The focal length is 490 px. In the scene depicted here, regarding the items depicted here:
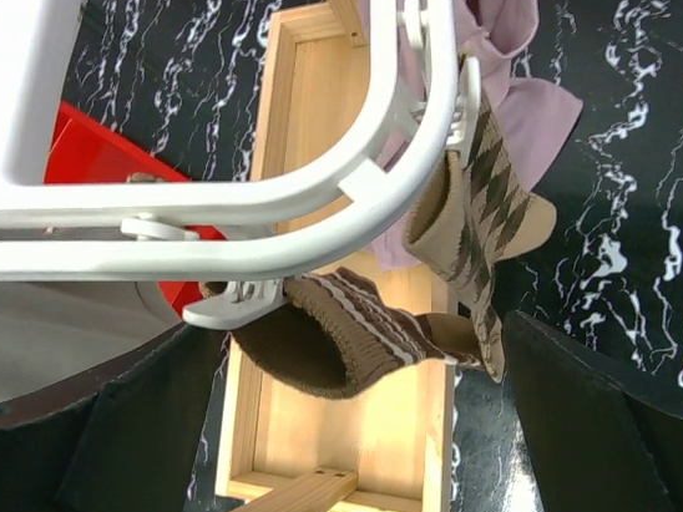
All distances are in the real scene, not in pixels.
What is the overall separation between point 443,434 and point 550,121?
33.6cm

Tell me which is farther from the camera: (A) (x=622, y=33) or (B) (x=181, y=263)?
(A) (x=622, y=33)

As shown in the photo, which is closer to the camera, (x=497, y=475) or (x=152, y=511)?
(x=152, y=511)

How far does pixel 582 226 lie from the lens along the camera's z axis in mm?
476

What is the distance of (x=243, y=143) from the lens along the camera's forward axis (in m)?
0.657

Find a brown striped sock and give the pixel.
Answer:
(338,328)

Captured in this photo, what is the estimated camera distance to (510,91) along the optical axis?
0.522 metres

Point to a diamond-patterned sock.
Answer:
(486, 202)

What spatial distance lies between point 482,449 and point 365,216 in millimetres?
441

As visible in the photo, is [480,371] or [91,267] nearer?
[91,267]

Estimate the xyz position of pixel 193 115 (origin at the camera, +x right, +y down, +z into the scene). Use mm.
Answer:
(-209, -200, 701)

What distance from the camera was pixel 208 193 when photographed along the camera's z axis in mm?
105

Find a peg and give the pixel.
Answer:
(231, 308)

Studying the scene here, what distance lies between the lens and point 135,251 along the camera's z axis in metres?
0.101

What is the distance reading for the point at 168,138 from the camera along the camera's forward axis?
2.332 feet

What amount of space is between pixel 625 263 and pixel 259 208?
1.496 ft

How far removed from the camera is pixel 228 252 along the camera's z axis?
0.327ft

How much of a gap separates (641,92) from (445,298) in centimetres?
29.3

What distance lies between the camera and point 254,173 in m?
0.577

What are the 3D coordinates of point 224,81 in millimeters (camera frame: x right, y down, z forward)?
(-163, -245, 693)
